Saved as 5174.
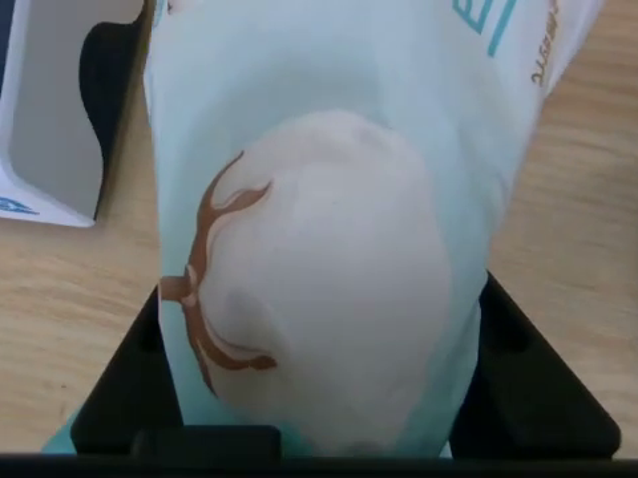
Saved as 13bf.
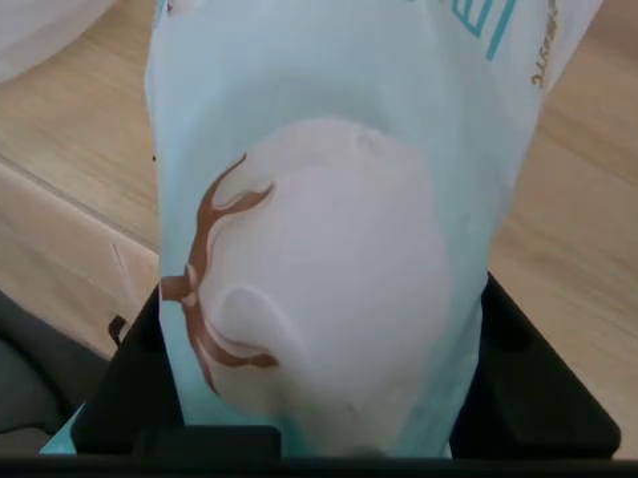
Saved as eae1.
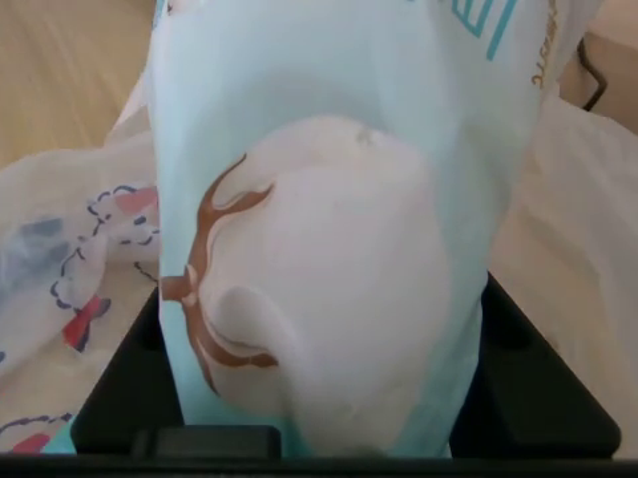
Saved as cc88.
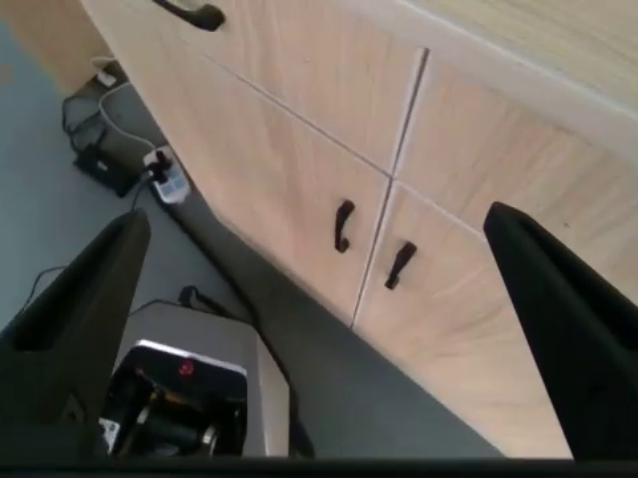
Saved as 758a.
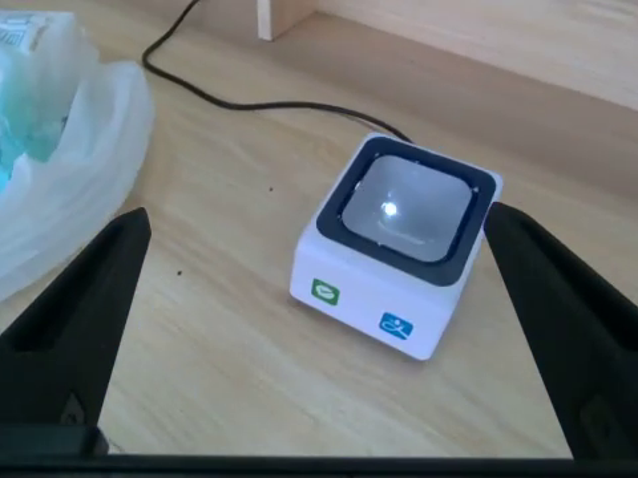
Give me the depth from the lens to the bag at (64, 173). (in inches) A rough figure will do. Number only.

11

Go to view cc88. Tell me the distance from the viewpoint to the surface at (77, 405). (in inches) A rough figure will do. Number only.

3

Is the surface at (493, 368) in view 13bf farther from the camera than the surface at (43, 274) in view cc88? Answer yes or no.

no

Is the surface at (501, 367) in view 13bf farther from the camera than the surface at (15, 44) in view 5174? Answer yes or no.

no

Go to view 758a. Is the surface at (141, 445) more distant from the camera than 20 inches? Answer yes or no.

no

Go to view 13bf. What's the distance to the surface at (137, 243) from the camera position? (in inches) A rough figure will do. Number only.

9

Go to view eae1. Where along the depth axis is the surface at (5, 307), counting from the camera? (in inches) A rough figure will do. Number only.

7

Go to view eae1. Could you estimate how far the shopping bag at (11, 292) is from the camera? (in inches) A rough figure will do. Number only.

7

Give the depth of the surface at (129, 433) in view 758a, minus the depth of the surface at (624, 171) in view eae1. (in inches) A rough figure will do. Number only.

-2

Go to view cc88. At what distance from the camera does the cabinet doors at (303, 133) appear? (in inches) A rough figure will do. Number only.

15

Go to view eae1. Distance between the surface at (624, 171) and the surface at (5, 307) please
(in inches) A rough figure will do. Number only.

14

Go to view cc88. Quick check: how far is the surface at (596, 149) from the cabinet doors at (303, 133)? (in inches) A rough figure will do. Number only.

9

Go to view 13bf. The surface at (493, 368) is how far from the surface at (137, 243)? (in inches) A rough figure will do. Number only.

7

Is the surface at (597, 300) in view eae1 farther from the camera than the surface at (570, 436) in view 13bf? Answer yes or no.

yes

